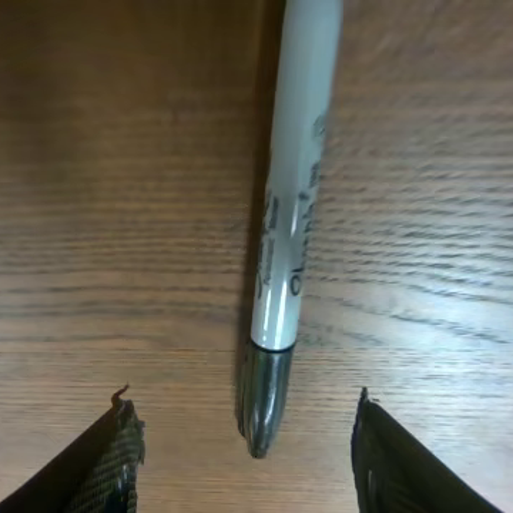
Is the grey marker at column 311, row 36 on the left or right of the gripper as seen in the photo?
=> Right
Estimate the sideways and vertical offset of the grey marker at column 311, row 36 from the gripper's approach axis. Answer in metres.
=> 0.012 m to the right; 0.073 m up
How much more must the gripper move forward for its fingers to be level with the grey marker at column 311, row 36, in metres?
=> 0.029 m
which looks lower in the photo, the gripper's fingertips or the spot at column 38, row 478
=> The spot at column 38, row 478
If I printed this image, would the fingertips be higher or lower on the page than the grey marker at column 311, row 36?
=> Lower
